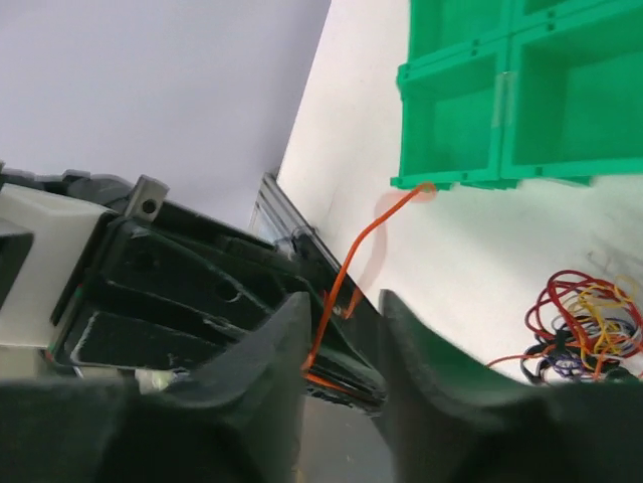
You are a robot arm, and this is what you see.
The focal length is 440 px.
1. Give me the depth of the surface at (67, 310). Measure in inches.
6.6 inches
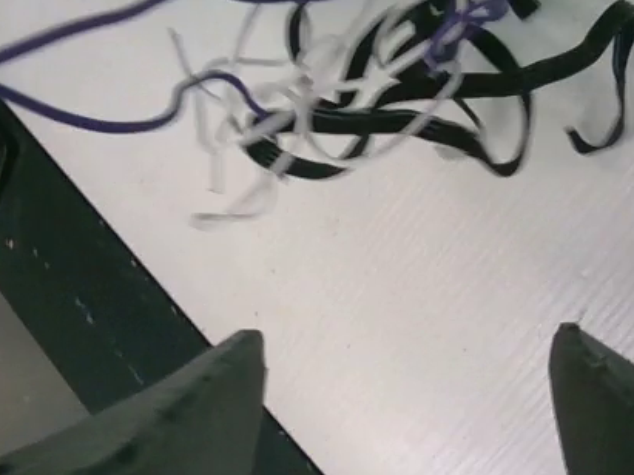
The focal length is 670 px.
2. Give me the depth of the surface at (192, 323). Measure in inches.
16.4 inches
